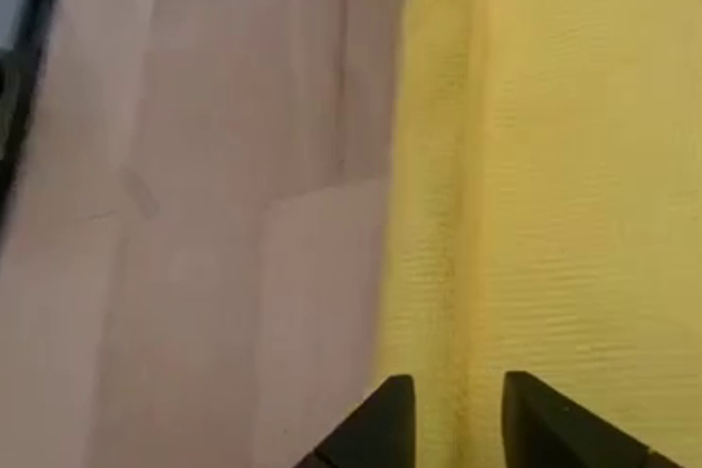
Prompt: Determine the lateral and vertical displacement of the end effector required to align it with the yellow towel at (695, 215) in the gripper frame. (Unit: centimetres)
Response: right 4.8 cm, up 2.8 cm

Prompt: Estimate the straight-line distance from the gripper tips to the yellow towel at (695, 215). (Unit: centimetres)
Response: 5.9 cm

